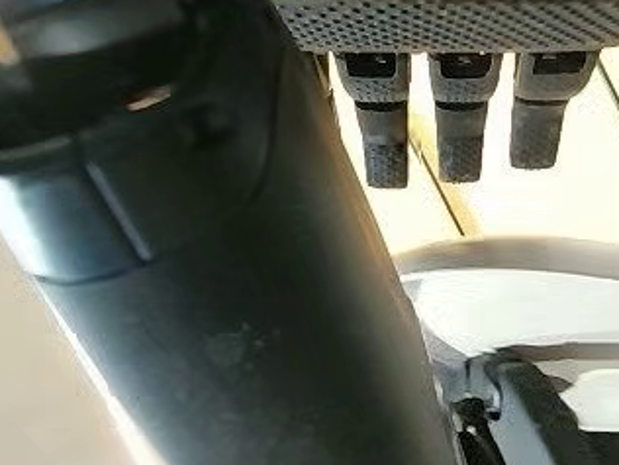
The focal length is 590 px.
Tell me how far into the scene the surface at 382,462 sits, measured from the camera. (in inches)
2.6 inches
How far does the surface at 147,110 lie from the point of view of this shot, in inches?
1.9 inches
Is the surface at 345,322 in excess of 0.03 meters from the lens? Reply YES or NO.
YES
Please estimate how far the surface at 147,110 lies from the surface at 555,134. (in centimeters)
14.7 centimeters
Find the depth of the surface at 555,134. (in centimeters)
16.8 centimeters
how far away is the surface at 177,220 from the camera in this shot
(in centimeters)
5.1 centimeters
